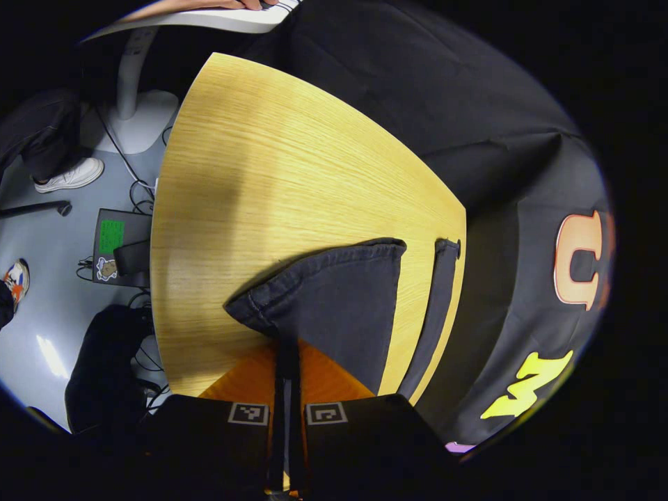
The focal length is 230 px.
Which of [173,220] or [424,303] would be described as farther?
[424,303]

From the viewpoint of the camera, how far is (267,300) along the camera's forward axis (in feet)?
0.415

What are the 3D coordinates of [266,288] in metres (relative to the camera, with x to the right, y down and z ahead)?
(-0.039, 0.026, 0.126)

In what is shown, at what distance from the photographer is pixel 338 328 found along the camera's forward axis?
0.172m

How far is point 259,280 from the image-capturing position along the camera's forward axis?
0.427 ft

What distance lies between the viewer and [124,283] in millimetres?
299

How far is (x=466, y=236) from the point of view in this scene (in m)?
0.646

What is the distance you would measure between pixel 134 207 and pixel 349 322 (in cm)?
93.5

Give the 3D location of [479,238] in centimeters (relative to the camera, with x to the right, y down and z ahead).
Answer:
(47.1, -4.4, 60.2)

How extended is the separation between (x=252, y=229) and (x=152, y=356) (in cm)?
93.8

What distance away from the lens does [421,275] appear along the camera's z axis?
325 mm

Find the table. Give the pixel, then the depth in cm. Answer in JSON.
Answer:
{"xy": [264, 174], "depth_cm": 13.0}

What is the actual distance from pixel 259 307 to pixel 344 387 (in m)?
0.071

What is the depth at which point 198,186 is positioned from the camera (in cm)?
10.0

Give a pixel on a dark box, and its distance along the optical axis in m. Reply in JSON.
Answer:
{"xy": [113, 243], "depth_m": 0.290}

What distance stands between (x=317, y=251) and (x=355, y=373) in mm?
144

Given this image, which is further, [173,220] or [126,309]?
[126,309]

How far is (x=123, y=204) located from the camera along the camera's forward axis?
1.854 feet

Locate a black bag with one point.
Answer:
(107,369)

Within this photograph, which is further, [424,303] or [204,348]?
[424,303]
